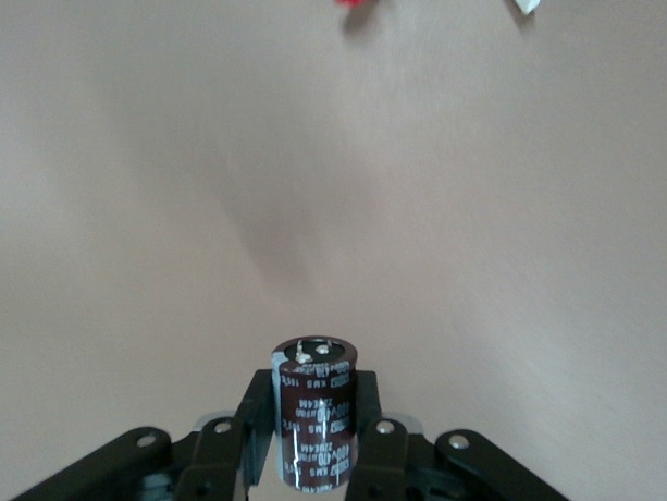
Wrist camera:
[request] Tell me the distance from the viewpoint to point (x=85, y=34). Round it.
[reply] 26 centimeters
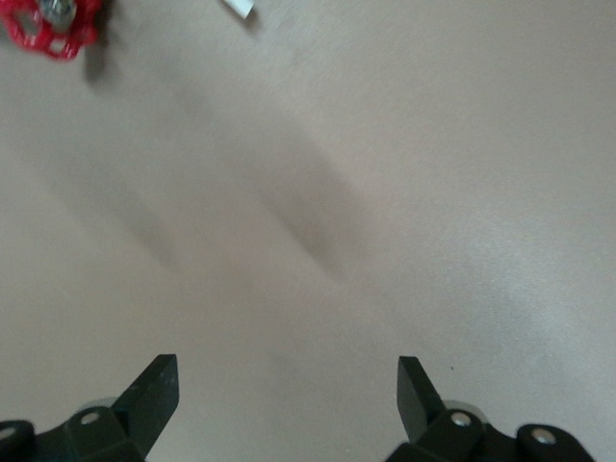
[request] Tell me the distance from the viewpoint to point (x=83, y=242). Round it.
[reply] 23 centimeters
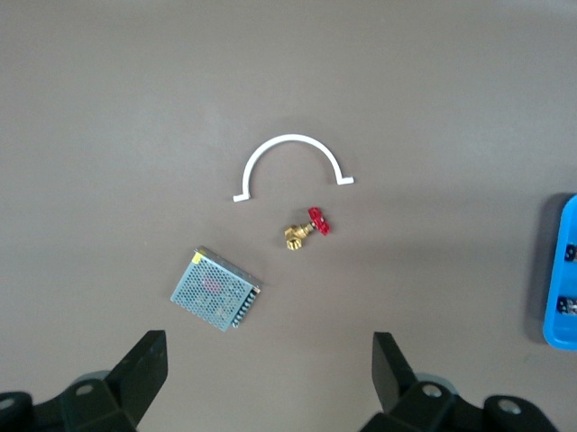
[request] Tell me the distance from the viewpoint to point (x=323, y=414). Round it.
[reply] 65 centimeters
